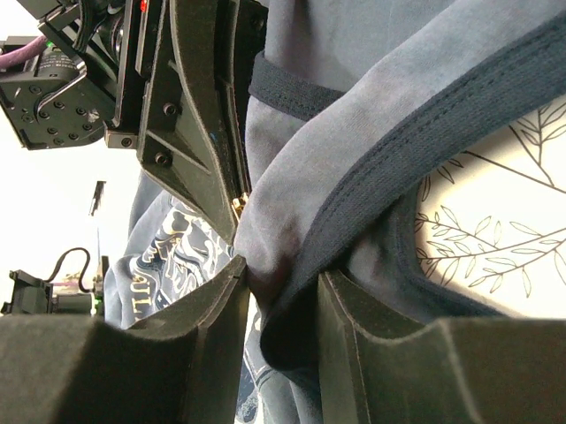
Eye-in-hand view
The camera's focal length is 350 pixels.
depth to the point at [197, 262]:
0.237 meters
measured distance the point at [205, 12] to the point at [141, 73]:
0.046 meters
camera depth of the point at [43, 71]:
0.229 meters
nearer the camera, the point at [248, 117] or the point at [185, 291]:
The point at [248, 117]
